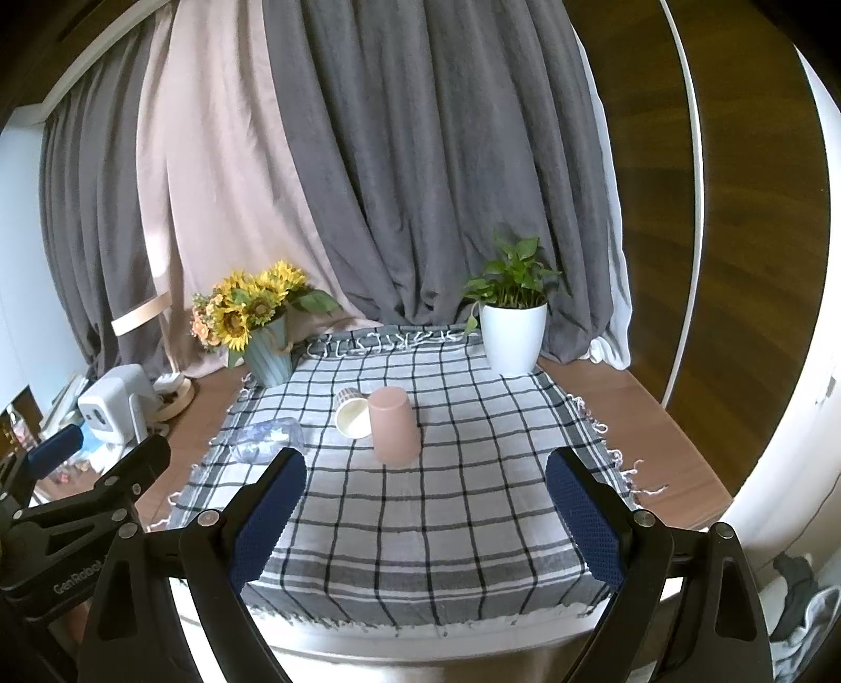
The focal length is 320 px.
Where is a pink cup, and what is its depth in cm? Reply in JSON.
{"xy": [395, 432], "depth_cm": 44.8}
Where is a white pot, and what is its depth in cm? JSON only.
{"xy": [512, 333], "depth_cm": 59.8}
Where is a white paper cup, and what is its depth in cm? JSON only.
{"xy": [351, 404], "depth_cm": 51.5}
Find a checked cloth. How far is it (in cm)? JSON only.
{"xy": [460, 537], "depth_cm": 35.2}
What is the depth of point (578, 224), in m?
0.543
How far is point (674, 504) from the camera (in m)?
0.322
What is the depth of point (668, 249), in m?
0.429
